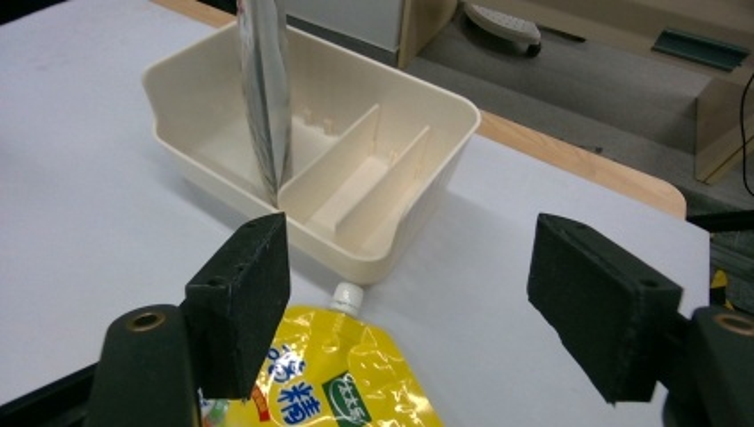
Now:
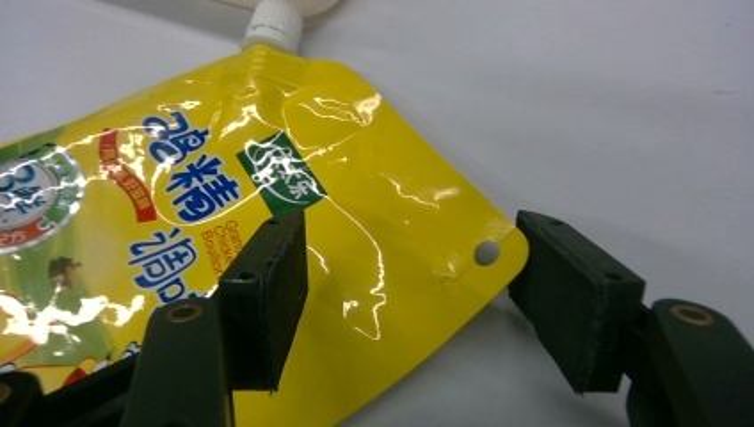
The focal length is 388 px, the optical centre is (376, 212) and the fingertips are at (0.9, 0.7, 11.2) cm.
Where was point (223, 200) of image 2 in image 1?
[310, 413]
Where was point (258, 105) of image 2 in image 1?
[335, 352]
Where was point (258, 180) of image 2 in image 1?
[332, 402]
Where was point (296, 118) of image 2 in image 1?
[355, 364]
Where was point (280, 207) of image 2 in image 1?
[343, 423]
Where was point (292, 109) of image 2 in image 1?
[354, 357]
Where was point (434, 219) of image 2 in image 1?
out of view
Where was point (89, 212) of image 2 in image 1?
[233, 412]
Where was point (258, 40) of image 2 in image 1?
[339, 308]
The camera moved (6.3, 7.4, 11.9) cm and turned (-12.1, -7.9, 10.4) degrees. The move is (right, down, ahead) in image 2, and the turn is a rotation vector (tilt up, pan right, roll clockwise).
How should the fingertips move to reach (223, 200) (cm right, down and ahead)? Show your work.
In image 1: (310, 413)
Lens distortion: small
Without the rotation = (310, 413) rotated by (12.1, 7.9, -10.4) degrees = (394, 320)
Parallax in x = 394 - 223 = 171 px
Pixels from centre = 394 - 376 = 18 px
Depth = (focal length * move right - pixels from centre * move ahead) / parallax = (388 * 6.3 - 18 * 11.9) / 171 = (2444.4 - 214.2) / 171 = 2230.2 / 171 = 13.0 cm
Right of the camera = (x - centre x) * depth / focal length = (223 - 376) * 13.0 / 388 = -5.1 cm
Down from the camera = (y - centre y) * depth / focal length = (200 - 212) * 13.0 / 388 = -0.4 cm
Offset = (right, down, depth) - fingertips = (-5.1, -0.4, 13.0) - (0.9, 0.7, 11.2) = (-6.0, -1.1, 1.8) cm
Would the fingertips close on that exact spot? no
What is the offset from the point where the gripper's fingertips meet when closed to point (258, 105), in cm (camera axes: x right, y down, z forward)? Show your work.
In image 1: (335, 352)
Lens distortion: small
Without the rotation = (335, 352) rotated by (12.1, 7.9, -10.4) degrees = (407, 265)
Parallax in y = 265 - 105 = 160 px
Pixels from centre = 265 - 212 = 53 px
Depth = (focal length * move down - pixels from centre * move ahead) / parallax = (388 * 7.4 - 53 * 11.9) / 160 = (2871.2 - 630.7) / 160 = 2240.5 / 160 = 14.0 cm
Right of the camera = (x - centre x) * depth / focal length = (258 - 376) * 14.0 / 388 = -4.3 cm
Down from the camera = (y - centre y) * depth / focal length = (105 - 212) * 14.0 / 388 = -3.9 cm
Offset = (right, down, depth) - fingertips = (-4.3, -3.9, 14.0) - (0.9, 0.7, 11.2) = (-5.2, -4.6, 2.8) cm
Would the fingertips close on that exact spot? no
